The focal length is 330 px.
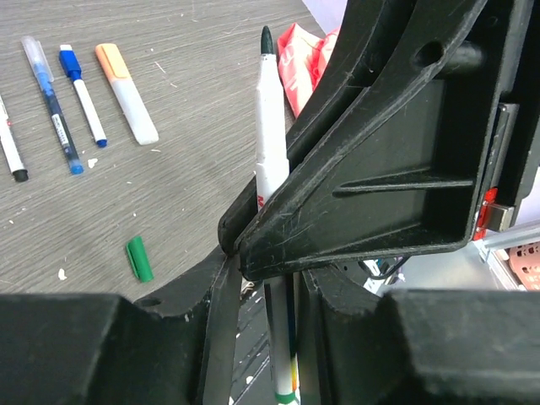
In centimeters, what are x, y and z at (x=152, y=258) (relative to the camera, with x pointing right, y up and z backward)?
(-11.2, -5.2, -31.3)

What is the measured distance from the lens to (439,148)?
0.113m

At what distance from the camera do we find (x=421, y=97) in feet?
0.339

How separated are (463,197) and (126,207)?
0.289 m

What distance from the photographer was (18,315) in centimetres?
3.4

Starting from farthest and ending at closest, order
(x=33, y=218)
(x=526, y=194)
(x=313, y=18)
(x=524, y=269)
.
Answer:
(x=524, y=269) → (x=313, y=18) → (x=33, y=218) → (x=526, y=194)

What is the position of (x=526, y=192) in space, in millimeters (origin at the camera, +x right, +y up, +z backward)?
(91, 4, -116)

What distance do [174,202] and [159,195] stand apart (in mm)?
17

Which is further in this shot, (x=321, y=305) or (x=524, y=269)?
(x=524, y=269)

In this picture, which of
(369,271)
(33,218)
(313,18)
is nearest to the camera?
(33,218)

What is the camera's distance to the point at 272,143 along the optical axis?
96 millimetres

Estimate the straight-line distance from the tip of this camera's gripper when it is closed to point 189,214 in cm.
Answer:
21.7

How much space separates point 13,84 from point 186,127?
163mm

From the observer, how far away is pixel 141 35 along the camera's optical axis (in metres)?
0.395

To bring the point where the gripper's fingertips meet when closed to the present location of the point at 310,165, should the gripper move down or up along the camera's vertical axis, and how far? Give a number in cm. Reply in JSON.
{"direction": "up", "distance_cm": 2.8}

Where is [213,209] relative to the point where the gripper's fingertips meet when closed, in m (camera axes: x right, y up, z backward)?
(-0.061, 0.011, -0.219)

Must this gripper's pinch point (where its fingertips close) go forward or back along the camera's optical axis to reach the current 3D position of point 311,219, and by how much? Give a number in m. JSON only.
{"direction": "back", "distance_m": 0.050}

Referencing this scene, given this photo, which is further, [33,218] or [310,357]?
[33,218]

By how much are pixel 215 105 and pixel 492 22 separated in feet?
1.184

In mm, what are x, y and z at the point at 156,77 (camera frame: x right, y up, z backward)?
(-134, 149, -386)

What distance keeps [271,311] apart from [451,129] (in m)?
0.086

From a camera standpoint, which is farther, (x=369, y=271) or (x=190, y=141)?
(x=369, y=271)

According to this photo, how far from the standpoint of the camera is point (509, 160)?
0.112 m

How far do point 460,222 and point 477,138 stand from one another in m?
0.028

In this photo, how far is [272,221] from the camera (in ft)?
0.308

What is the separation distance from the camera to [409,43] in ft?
0.318

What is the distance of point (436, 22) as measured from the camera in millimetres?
93
